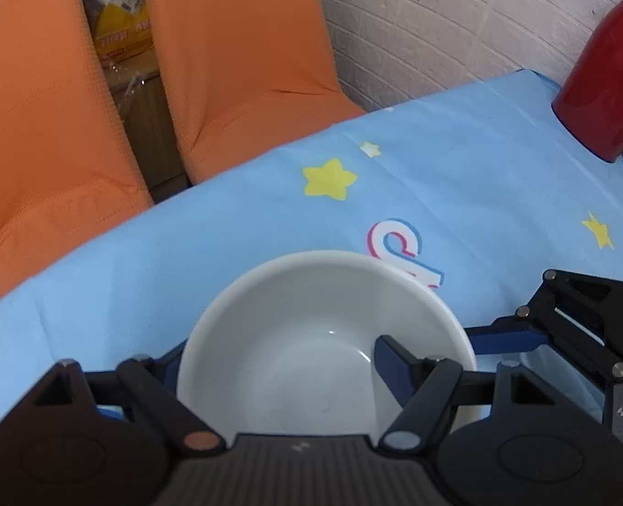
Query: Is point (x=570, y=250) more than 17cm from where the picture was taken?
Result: yes
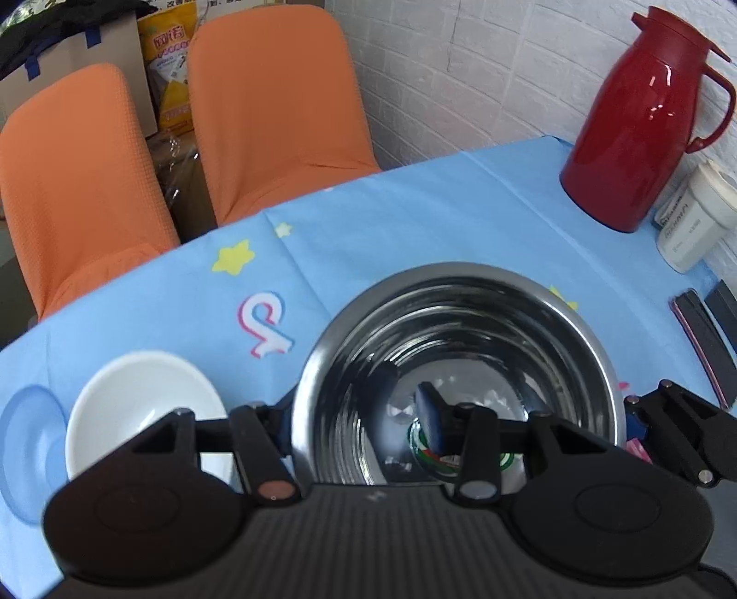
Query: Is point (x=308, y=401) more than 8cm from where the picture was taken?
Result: yes
